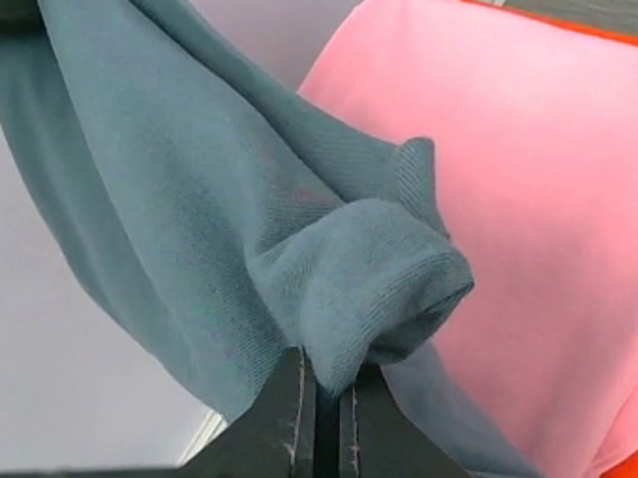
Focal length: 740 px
1. Range to the spot at [293, 130]?
It's 20.7 cm away.
2. When you look at this picture and think about how far things are from the camera, which would you say is nearer, the spot at [64, 394] or the spot at [408, 308]?
The spot at [408, 308] is closer.
3. For this photo, is the spot at [558, 210] or the spot at [291, 445] closer to the camera?
Pretty sure it's the spot at [291, 445].
4. How far does the camera sit from the spot at [475, 158]?
Depth: 31.0 cm.
5. Is the spot at [509, 214] out past 50 cm from the camera?
no
